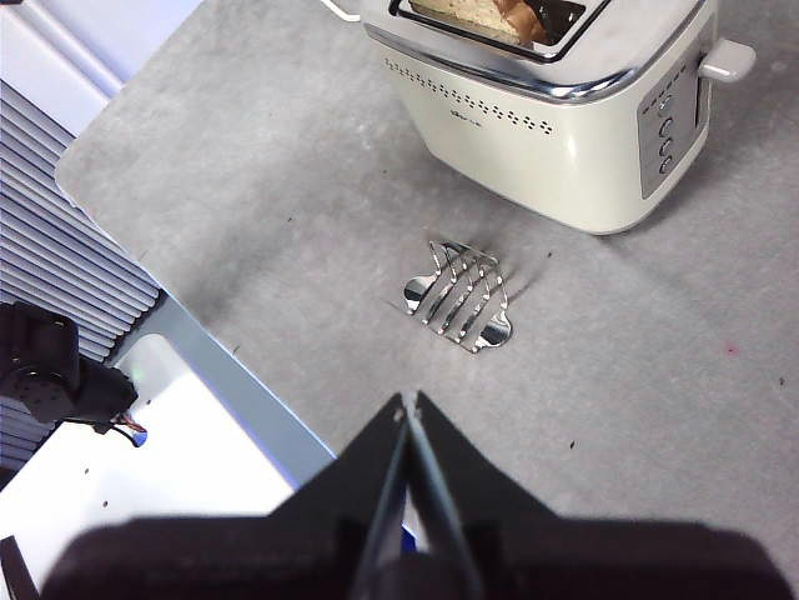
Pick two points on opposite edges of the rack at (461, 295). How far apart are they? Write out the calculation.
Physical span ≈ 8.3 cm
Edge pixels: (444, 335), (489, 255)
Span in pixels = √((489 - 444)² + (335 - 255)²) = 92 px
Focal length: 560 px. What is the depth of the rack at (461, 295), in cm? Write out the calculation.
Depth = focal length · physical span / span in pixels = 560 · 8.3 / 92 = 50.5 cm
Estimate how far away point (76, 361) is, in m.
0.541
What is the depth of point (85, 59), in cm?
124.1
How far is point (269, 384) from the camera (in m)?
0.537
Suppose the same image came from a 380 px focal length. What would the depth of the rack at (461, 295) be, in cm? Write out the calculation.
Depth = focal length · physical span / span in pixels = 380 · 8.3 / 92 = 34.3 cm
